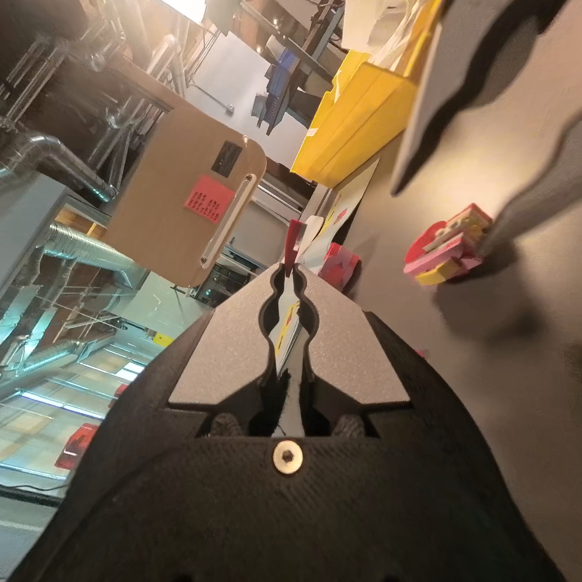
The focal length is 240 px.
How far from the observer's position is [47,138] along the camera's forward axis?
213.9 centimetres

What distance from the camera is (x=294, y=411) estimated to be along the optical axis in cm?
24.0

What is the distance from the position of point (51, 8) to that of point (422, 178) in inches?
140.40

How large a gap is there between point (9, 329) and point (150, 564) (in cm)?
451.0

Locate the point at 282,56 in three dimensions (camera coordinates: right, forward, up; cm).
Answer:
(-6.4, 180.4, 173.2)

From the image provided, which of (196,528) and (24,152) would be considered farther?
(24,152)

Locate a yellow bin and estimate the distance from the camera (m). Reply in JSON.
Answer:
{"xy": [356, 119], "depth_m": 0.352}

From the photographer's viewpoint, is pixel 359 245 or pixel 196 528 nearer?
pixel 196 528

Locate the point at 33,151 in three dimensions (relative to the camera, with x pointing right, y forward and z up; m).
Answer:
(-2.204, 2.088, 1.196)

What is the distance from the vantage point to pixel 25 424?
12.208 feet

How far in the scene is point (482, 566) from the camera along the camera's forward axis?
38mm

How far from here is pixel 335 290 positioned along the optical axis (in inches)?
4.29

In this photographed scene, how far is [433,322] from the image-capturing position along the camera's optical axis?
15.2 cm

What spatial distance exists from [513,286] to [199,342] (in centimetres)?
14.8

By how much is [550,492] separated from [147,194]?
64.0 cm

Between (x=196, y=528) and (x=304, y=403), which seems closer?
(x=196, y=528)

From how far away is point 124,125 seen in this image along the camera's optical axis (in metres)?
2.739

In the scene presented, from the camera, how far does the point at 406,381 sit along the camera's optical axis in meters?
0.070
